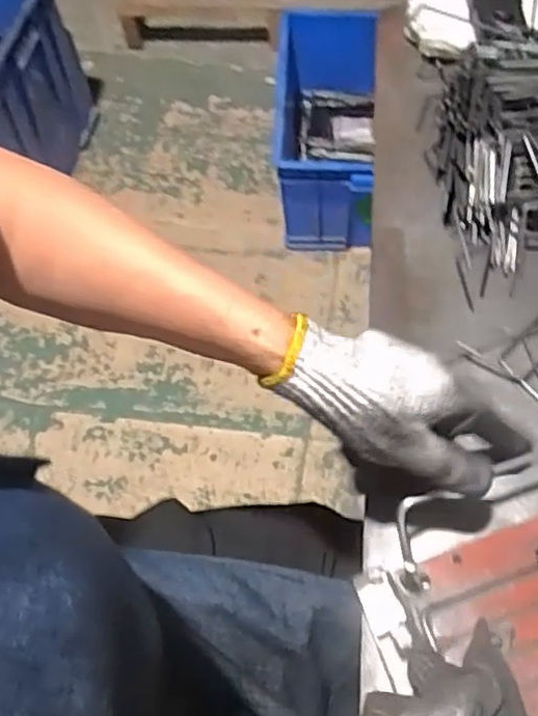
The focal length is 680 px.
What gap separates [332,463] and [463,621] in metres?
0.848

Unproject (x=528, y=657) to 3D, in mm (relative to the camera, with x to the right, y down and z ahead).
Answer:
(151, 175, 363)

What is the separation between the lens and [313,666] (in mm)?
537

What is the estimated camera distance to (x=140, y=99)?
1.920 m

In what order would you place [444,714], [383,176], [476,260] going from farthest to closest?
[383,176] → [476,260] → [444,714]

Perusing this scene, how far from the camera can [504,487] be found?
1.433 feet

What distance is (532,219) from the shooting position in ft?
1.825

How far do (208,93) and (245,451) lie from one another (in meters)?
1.153

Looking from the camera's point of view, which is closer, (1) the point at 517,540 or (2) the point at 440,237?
(1) the point at 517,540

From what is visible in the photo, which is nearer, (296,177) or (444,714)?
(444,714)

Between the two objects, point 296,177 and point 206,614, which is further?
point 296,177

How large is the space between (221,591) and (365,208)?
3.531 feet

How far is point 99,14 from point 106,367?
113.2 centimetres

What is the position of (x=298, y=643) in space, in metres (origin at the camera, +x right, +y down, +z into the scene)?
(0.025, 0.225, 0.516)

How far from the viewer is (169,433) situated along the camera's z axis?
1318mm

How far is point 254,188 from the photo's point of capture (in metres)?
1.720

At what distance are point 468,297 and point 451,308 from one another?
0.017m

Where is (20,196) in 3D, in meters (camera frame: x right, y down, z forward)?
(-0.123, -0.080, 0.389)

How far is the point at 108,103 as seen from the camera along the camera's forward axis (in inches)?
75.69

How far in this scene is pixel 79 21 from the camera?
81.32 inches

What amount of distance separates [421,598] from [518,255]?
29.7 centimetres

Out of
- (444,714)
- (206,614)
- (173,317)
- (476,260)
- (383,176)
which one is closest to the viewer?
(444,714)

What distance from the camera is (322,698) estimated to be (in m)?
0.532
